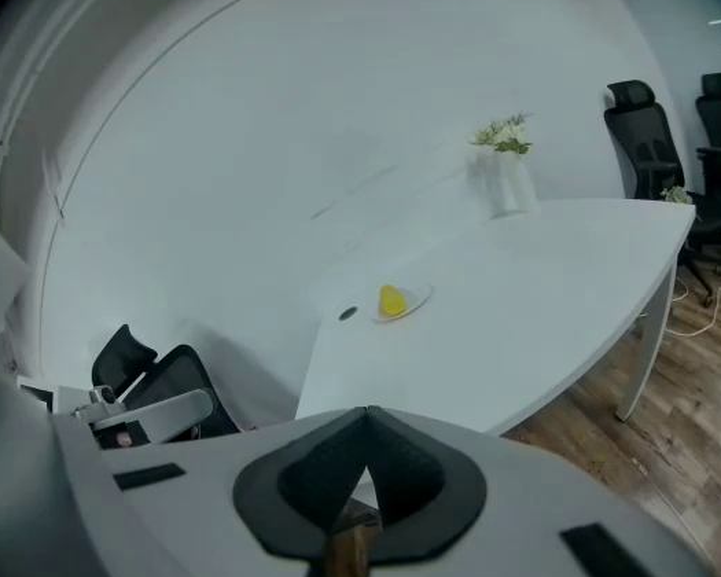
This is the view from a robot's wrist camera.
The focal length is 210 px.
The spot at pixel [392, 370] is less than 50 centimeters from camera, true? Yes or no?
Yes
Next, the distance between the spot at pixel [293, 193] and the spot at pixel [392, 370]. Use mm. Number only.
631
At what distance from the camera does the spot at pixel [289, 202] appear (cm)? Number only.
66.4
